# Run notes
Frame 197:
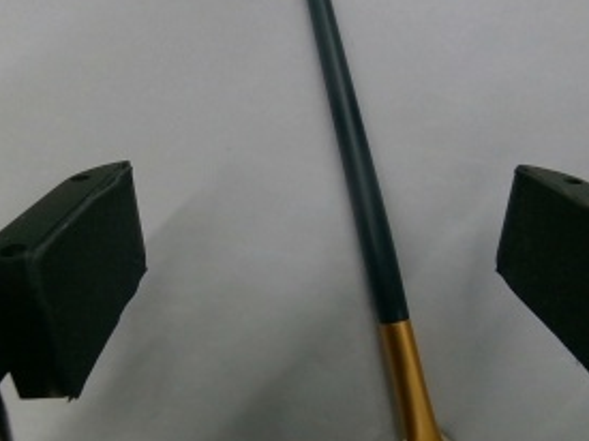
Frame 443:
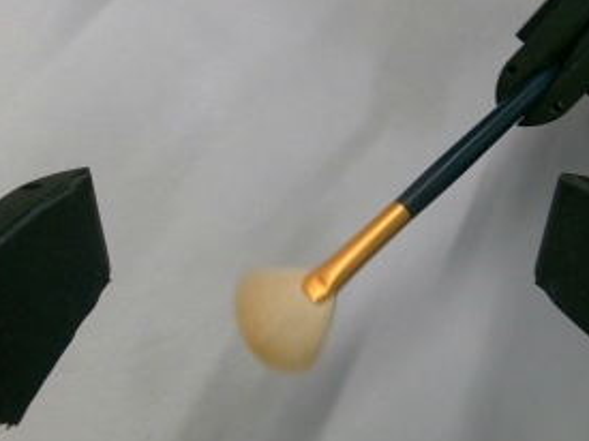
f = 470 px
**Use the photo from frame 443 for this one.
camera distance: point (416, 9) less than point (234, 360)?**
Nope

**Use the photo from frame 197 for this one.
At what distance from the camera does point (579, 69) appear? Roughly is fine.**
About 12 centimetres.

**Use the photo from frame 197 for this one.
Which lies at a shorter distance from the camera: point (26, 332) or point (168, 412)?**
Looks like point (26, 332).

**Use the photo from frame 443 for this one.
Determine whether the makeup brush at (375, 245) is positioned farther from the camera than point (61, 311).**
Yep

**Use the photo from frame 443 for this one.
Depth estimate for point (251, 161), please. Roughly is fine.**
Approximately 20 centimetres.

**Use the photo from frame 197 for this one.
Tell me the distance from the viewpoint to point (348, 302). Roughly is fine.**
Estimated at 12 centimetres.

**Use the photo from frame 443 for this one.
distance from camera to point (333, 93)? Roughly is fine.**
22 centimetres.

